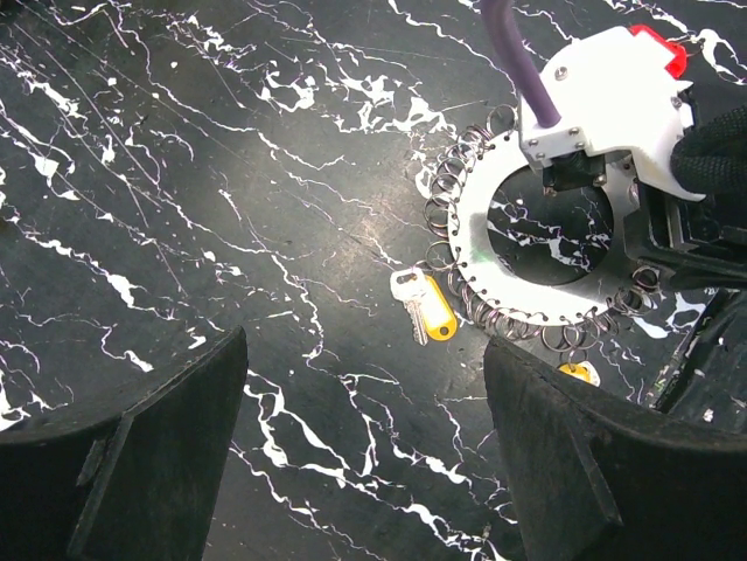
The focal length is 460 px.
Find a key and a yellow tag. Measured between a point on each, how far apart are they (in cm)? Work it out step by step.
Key: pixel (409, 283), depth: about 32.0 cm
Yellow tag: pixel (439, 320), depth: about 31.6 cm
Offset across the image: about 3.3 cm
Depth offset = 32.0 - 31.6 = 0.4 cm
Total distance = sqrt(offset across the image^2 + depth offset^2) = sqrt(3.3^2 + 0.4^2) = 3.3 cm
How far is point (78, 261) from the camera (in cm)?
33.3
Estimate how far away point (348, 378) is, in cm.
31.9
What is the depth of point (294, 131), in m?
0.331
